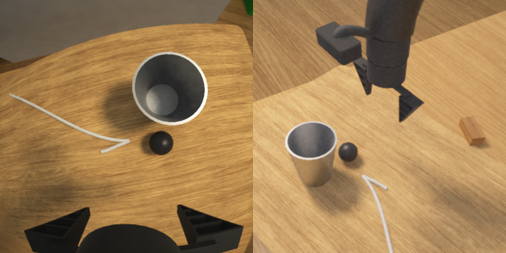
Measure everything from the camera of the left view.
Q1. What lateral offset separates the ball from the gripper's fingertips? A rough figure will do. Spell it out.
A1. right: thirty-nine millimetres

Q2. Along the hand's up/down axis, how far is the cup from the gripper's pointing line? A rough figure will do. Spell it out.
A2. up: one hundred forty-six millimetres

Q3. Please estimate how far the cup lies ahead of the gripper tips along its pointing axis. A rough figure will do. Spell it out.
A3. one hundred thirty-seven millimetres

Q4. is the cup left of the jaws
Answer yes or no.
A4. no

Q5. Looking at this wrist-camera photo, should the end effector go up or down to be pointed right at the ball?
A5. up

